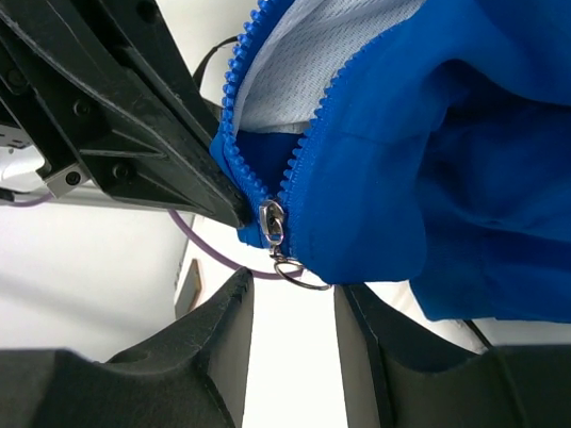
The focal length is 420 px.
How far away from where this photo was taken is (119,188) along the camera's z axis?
183 mm

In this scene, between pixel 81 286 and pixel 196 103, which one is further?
pixel 81 286

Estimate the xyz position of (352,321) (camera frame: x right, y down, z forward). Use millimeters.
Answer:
(17, 27, 106)

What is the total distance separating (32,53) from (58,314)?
97.4cm

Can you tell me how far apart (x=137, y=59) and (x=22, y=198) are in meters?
0.456

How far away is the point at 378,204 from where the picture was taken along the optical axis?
12.2 centimetres

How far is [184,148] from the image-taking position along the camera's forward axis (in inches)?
5.60

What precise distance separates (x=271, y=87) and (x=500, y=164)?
0.293ft

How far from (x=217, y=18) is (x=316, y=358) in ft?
1.851

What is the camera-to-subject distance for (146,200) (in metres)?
0.174

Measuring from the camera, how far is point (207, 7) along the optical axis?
2.218ft

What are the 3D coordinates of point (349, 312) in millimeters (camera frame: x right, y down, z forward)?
(17, 26, 111)

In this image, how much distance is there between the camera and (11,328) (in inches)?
37.82

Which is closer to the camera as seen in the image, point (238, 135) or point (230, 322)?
point (230, 322)

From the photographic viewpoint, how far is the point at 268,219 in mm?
128

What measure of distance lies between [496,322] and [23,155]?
45.4cm

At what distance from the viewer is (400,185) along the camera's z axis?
0.124 metres

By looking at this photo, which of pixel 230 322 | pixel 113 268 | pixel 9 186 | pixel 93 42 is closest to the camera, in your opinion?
pixel 230 322

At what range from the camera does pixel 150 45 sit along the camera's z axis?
5.98 inches

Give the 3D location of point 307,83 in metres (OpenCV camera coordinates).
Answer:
(0.006, -0.038, 0.120)

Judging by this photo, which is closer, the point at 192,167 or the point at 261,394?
the point at 192,167

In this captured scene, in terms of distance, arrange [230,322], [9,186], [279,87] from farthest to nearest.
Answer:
[9,186]
[279,87]
[230,322]

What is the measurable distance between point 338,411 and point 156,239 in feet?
2.108
